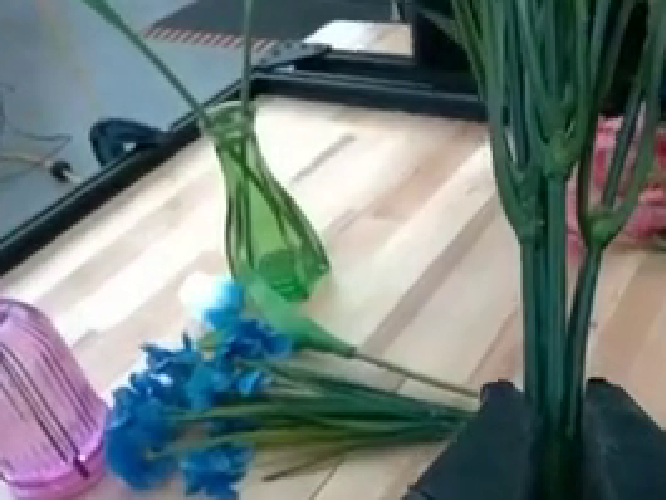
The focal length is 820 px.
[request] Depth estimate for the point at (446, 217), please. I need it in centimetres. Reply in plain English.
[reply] The point at (446, 217) sits 59.2 centimetres from the camera.
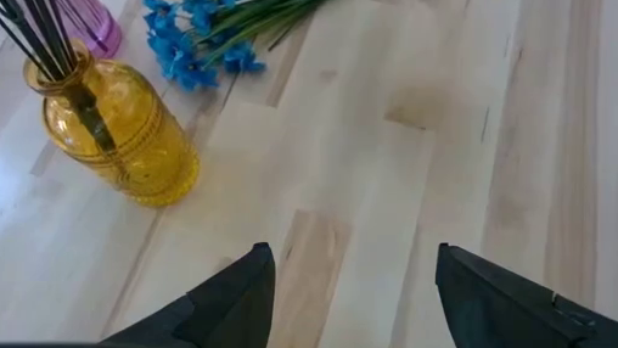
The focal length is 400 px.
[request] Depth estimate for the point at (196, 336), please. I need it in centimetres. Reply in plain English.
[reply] The point at (196, 336) sits 5.9 centimetres from the camera.
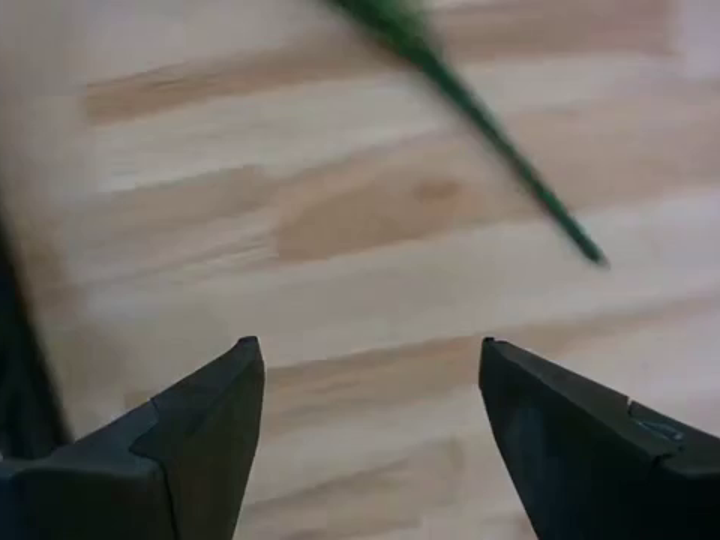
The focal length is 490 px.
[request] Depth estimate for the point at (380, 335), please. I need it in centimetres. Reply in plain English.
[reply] The point at (380, 335) sits 21.2 centimetres from the camera.
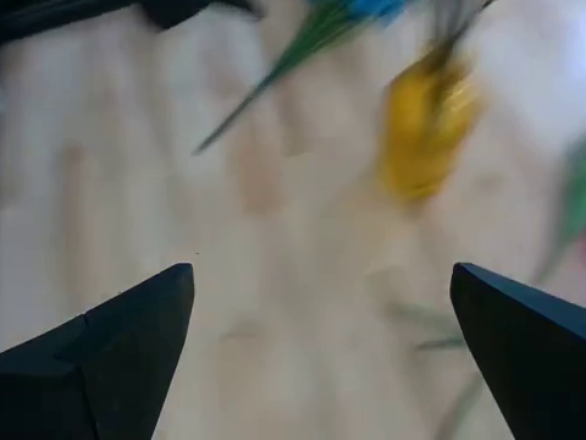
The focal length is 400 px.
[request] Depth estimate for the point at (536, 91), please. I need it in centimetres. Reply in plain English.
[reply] The point at (536, 91) sits 37.2 centimetres from the camera.
